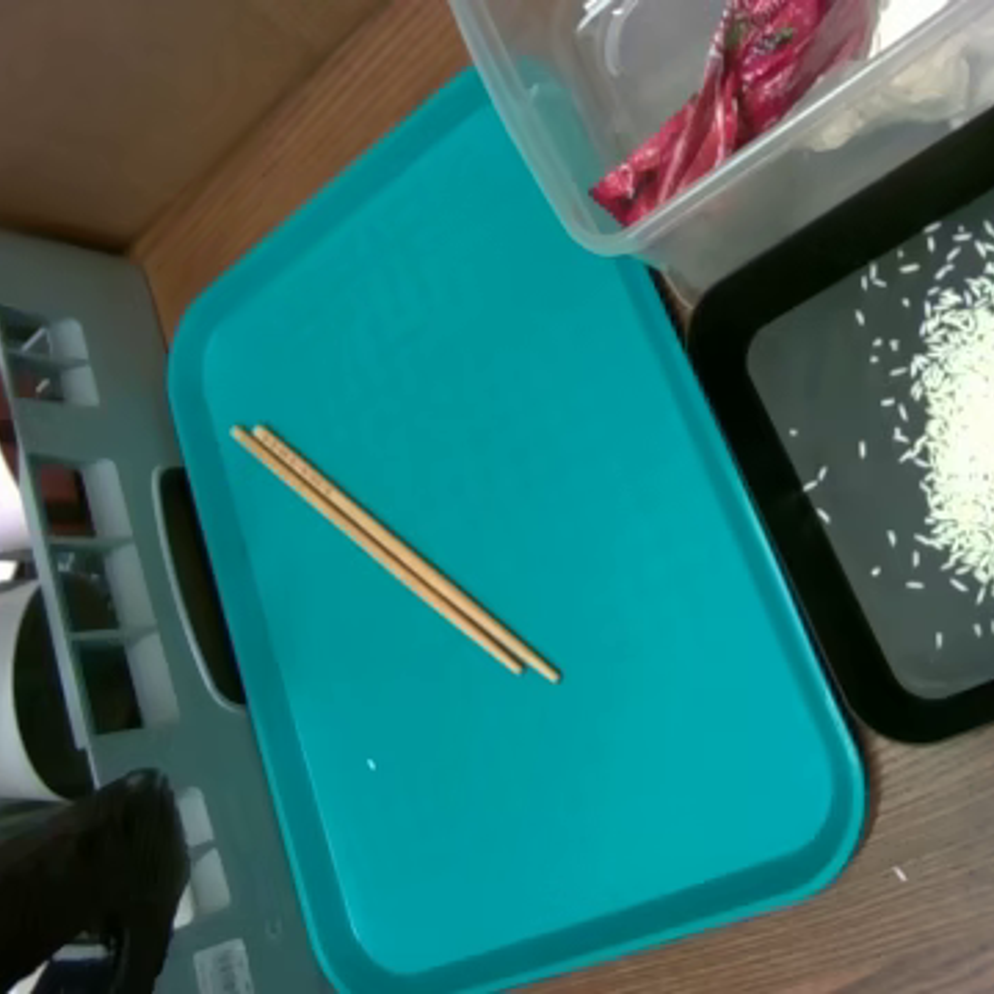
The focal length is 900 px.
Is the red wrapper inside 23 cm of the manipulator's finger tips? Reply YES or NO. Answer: NO
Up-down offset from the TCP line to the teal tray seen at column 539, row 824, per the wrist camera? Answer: 23.8 cm down
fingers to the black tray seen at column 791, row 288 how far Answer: approximately 30.3 cm
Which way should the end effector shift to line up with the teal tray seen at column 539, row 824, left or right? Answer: left
